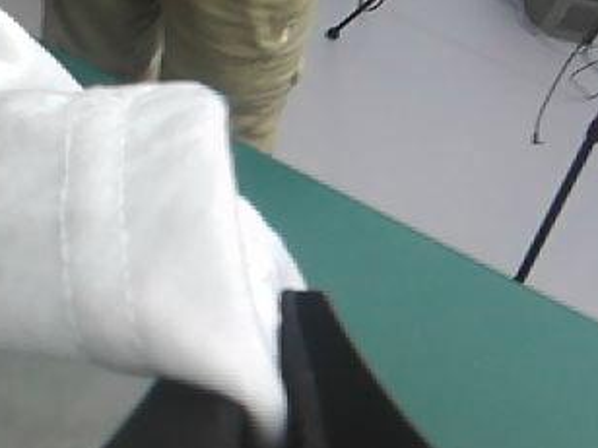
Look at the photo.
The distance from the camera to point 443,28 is 2500 millimeters.
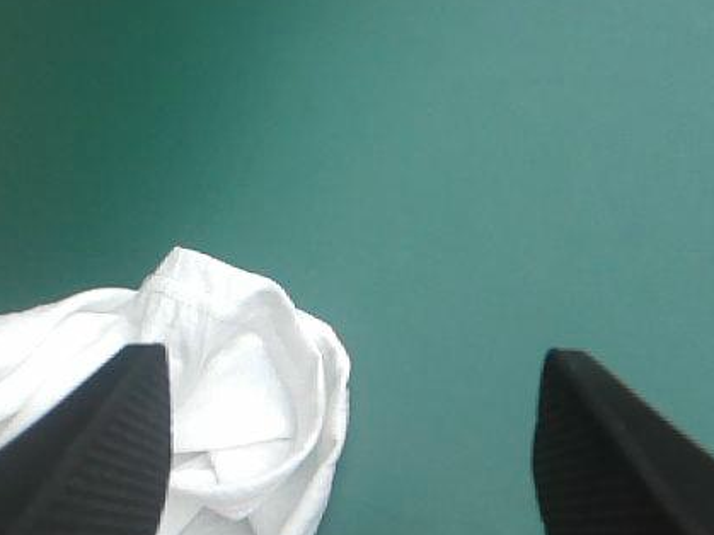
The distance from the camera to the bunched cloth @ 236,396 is 306 millimeters.
